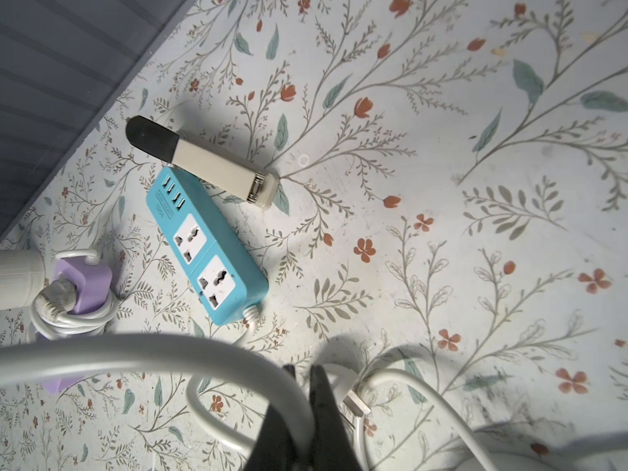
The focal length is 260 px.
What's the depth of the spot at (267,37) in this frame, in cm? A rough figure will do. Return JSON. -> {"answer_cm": 25}
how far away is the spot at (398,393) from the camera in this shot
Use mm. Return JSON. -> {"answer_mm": 194}
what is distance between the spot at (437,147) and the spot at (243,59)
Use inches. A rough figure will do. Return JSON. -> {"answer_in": 8}
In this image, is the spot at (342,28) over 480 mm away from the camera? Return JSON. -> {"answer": false}
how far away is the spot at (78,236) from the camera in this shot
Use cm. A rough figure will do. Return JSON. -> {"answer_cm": 38}
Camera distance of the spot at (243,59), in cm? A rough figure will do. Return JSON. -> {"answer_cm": 26}
